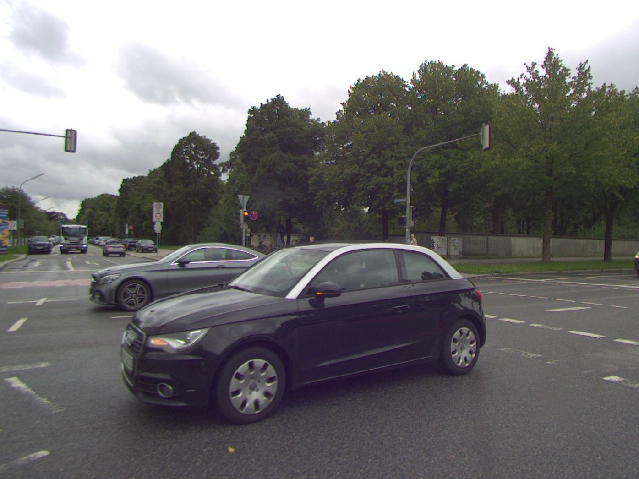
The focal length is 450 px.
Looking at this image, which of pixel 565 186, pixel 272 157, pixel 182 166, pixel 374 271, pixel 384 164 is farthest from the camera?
pixel 182 166

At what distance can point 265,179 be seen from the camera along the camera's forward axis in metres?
37.6

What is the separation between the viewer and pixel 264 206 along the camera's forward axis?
39.5 metres

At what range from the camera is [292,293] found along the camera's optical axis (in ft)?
12.7

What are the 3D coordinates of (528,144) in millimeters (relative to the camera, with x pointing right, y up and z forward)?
(13566, 5925, 29061)

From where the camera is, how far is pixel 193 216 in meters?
74.5

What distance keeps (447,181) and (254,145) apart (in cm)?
1660

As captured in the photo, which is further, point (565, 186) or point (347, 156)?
point (347, 156)

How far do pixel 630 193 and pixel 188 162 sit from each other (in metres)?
57.4

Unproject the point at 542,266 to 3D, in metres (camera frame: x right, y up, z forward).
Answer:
(12.27, -1.44, 24.79)

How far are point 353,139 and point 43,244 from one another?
33.8 m

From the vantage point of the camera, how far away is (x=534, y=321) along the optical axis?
8074 mm

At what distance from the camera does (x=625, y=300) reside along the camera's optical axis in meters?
11.1

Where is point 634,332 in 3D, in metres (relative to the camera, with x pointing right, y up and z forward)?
(4.93, -1.39, 7.04)

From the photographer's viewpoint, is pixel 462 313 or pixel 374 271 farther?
pixel 462 313

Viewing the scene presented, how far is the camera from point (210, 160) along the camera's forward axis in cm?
7191

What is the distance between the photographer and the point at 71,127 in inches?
785

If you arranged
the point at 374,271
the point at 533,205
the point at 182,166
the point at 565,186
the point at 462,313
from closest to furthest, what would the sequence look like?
1. the point at 374,271
2. the point at 462,313
3. the point at 565,186
4. the point at 533,205
5. the point at 182,166

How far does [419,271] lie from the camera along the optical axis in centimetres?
521

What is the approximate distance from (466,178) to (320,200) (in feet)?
36.6

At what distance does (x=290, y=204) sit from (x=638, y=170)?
2600 centimetres

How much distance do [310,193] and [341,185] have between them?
684 cm

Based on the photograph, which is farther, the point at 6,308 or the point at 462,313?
the point at 6,308
